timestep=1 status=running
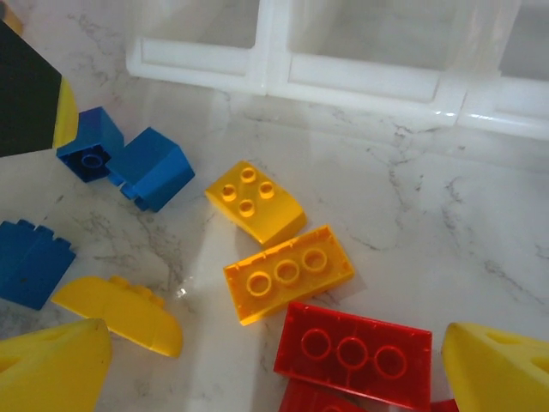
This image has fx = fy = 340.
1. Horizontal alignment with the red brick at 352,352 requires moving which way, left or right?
right
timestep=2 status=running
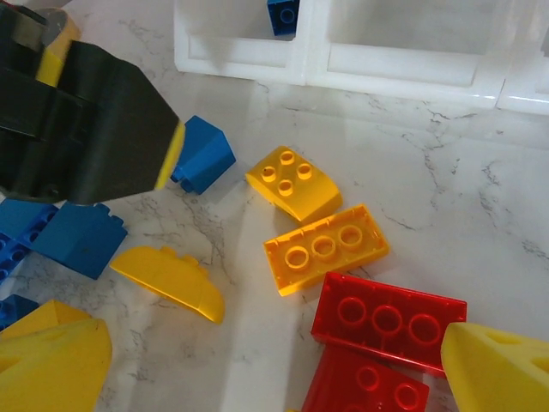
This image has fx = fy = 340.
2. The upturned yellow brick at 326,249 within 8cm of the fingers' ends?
no
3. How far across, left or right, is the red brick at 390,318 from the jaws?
right by 5.2cm
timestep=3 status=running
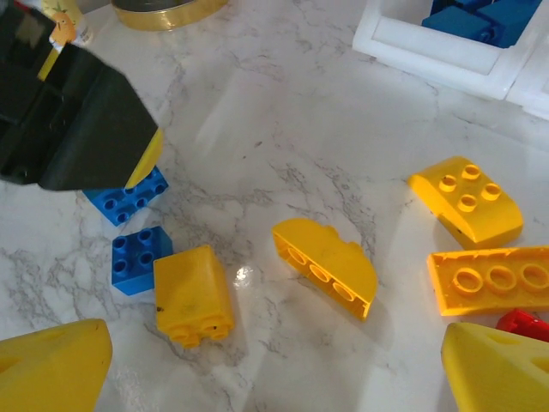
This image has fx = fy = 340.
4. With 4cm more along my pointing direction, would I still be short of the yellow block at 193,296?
yes
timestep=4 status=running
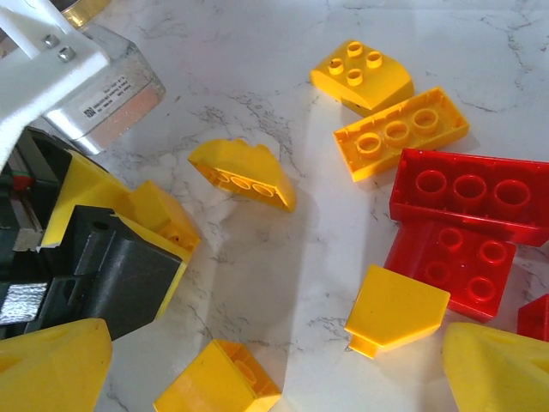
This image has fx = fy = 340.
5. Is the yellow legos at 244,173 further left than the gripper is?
yes
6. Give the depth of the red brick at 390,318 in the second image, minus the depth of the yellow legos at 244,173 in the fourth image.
-2.7cm
